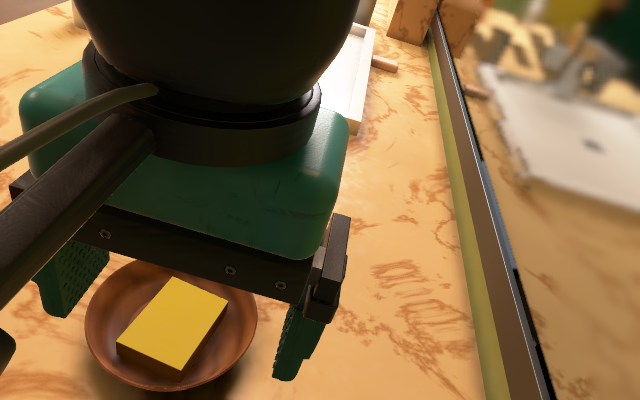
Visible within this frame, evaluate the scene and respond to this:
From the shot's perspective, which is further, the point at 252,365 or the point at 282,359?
the point at 252,365

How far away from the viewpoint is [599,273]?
0.412 m

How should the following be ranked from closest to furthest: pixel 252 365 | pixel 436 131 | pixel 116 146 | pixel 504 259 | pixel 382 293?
pixel 116 146 → pixel 252 365 → pixel 504 259 → pixel 382 293 → pixel 436 131

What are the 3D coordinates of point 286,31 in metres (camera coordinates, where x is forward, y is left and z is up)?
(0.104, 0.008, 0.040)

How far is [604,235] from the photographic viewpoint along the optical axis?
421 millimetres

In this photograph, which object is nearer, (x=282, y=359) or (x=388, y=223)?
(x=282, y=359)

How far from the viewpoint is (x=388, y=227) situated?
80.1cm

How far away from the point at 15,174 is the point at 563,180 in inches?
30.55

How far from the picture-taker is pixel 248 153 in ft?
0.376

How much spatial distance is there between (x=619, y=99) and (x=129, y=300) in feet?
1.988

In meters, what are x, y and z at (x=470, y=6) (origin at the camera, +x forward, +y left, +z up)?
(1.208, -0.421, 0.542)

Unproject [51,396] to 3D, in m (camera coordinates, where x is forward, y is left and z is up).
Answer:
(0.444, 0.276, -0.202)

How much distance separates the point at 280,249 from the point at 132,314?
0.466 meters

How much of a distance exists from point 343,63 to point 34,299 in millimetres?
1109

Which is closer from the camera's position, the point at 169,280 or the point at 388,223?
the point at 169,280

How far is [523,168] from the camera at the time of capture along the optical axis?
0.623m

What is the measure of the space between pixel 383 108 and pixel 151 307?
2.882 ft

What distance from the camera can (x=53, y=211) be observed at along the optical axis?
0.282ft

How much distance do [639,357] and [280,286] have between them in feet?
1.128

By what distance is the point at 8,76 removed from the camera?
2.831 ft

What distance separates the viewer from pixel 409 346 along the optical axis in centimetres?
60.6

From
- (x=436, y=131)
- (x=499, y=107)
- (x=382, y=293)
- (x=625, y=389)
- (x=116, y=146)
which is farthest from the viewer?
(x=436, y=131)

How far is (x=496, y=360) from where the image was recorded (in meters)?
0.575
